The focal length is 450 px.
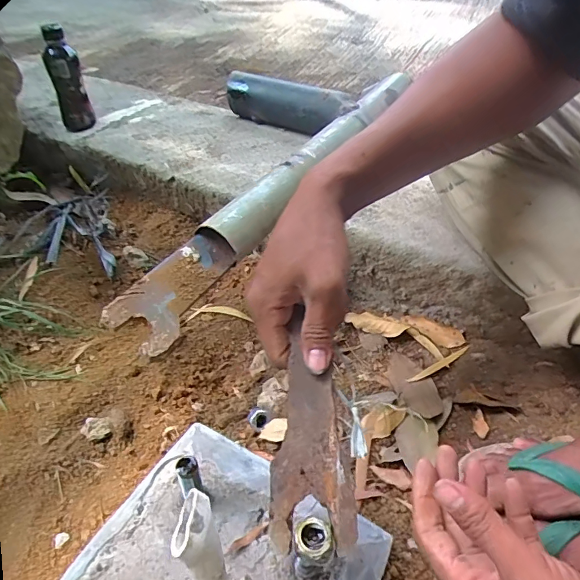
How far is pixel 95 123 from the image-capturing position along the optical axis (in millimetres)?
744

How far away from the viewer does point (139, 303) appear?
0.40m

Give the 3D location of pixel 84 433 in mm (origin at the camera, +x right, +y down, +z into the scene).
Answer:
(-208, 145, 457)

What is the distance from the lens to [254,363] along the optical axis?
1.799 feet

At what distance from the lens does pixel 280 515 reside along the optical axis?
29.4cm

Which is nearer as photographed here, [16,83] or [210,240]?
[210,240]

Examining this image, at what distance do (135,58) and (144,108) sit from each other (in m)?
0.47

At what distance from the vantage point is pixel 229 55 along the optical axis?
4.088ft

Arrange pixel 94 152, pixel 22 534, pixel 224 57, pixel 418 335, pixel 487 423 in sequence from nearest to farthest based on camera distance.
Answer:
pixel 22 534, pixel 487 423, pixel 418 335, pixel 94 152, pixel 224 57

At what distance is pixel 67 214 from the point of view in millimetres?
658

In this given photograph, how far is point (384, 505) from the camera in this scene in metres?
0.42

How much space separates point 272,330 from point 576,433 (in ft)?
1.15

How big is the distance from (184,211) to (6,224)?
0.858 ft

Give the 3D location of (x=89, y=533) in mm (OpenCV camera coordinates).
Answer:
(-178, 216, 401)

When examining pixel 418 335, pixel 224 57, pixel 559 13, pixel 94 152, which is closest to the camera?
pixel 559 13

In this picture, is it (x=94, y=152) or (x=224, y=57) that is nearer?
(x=94, y=152)

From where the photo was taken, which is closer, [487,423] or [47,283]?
[487,423]

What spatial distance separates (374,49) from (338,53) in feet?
0.37

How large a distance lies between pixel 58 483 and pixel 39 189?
0.47 m

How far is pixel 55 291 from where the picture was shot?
0.58 m

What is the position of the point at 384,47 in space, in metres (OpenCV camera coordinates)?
(0.268, -0.688, 1.282)

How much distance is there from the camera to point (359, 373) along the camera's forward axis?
21.34 inches

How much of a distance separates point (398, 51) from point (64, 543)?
1.34 metres
